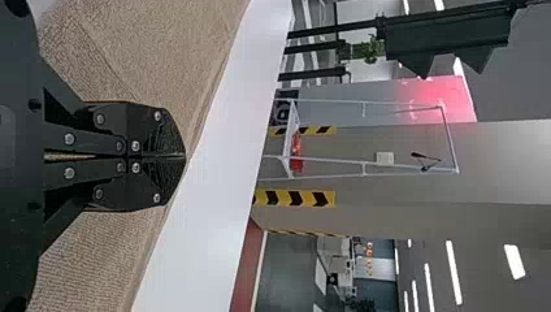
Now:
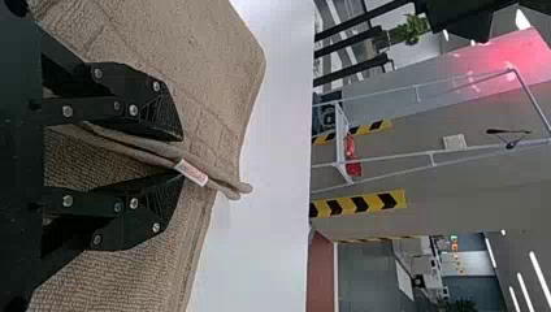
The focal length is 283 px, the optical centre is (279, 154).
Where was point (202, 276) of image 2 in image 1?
[175, 206]
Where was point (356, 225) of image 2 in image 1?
[288, 217]
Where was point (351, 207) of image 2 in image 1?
[287, 199]
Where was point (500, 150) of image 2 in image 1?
[417, 171]
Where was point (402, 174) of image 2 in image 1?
[336, 178]
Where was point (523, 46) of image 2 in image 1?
[453, 89]
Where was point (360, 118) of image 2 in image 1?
[312, 120]
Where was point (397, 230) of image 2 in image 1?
[323, 227]
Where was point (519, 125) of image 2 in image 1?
[435, 153]
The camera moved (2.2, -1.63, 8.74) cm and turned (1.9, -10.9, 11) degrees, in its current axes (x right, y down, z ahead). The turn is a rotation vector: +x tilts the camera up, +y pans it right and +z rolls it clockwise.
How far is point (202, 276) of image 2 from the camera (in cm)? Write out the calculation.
In image 1: (175, 206)
Lens distortion: small
Corrected for the turn = (175, 206) rotated by (-1.9, 10.9, -11) degrees = (244, 226)
Shift in y = 226 − 276 = -50 px
Pixels from centre = 226 − 154 = 72 px
Depth = (focal length × move down − pixels from centre × move ahead) / shift = (283 × (-1.63) − 72 × 8.74) / (-50) = (-461.29 − 629.28) / (-50) = -1090.57 / (-50) = 21.8 cm
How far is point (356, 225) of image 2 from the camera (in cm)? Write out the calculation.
In image 1: (288, 217)
Lens distortion: small
Corrected for the turn = (288, 217) rotated by (-1.9, 10.9, -11) degrees = (356, 221)
Shift in y = 221 − 225 = -4 px, too small to triangulate
Estimated depth ≈ 228.8 cm
